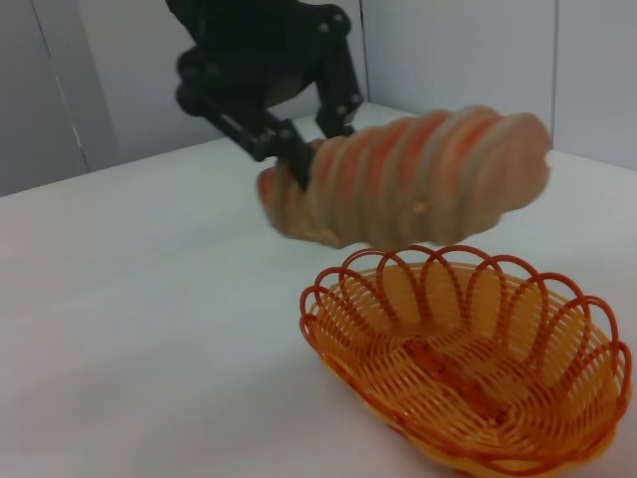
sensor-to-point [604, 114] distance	58.7cm
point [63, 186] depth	80.0cm
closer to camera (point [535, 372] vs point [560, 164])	point [535, 372]
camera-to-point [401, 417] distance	26.5cm
